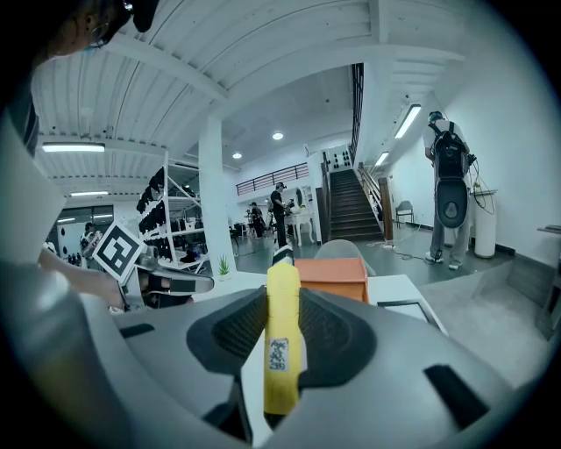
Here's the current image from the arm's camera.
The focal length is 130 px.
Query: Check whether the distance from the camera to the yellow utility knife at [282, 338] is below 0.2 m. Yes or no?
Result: yes
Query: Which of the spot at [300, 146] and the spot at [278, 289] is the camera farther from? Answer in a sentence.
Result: Of the spot at [300, 146] and the spot at [278, 289], the more distant from the viewpoint is the spot at [300, 146].
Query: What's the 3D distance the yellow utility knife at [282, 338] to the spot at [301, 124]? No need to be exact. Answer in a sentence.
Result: The distance separating the yellow utility knife at [282, 338] and the spot at [301, 124] is roughly 7.3 m.
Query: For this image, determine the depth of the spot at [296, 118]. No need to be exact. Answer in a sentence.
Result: Judging by eye, the spot at [296, 118] is 5.1 m from the camera.
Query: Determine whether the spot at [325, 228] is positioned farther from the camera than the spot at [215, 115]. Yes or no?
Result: yes
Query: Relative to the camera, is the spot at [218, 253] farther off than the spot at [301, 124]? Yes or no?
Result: no
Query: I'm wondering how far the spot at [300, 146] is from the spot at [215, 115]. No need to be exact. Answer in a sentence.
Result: The vector from the spot at [215, 115] to the spot at [300, 146] has a length of 6.0 m.
